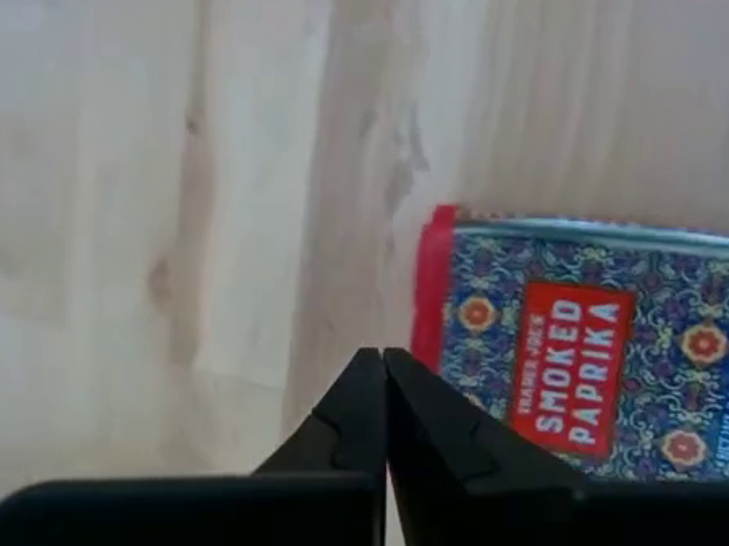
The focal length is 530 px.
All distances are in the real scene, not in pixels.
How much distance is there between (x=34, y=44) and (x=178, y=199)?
8.3cm

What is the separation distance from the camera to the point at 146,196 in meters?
0.18

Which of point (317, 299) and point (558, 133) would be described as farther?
point (317, 299)

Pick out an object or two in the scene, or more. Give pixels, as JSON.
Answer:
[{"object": "patterned smoked paprika tin", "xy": [618, 359]}]

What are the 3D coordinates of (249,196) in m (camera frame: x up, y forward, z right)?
(0.026, 0.173, -0.039)

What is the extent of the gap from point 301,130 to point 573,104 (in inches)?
3.10

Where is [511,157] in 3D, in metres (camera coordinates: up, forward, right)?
(0.033, 0.150, 0.041)

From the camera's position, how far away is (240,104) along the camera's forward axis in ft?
0.55

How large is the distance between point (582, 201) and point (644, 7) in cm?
5.0

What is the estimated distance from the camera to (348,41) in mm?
157

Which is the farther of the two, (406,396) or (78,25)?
(78,25)

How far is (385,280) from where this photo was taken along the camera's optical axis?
16.6 centimetres

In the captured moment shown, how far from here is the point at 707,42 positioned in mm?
135

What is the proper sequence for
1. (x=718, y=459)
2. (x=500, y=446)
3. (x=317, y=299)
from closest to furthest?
(x=500, y=446) → (x=718, y=459) → (x=317, y=299)

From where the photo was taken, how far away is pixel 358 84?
0.16 metres

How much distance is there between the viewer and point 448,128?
154mm

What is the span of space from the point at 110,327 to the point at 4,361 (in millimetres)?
62

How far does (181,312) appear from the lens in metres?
0.19
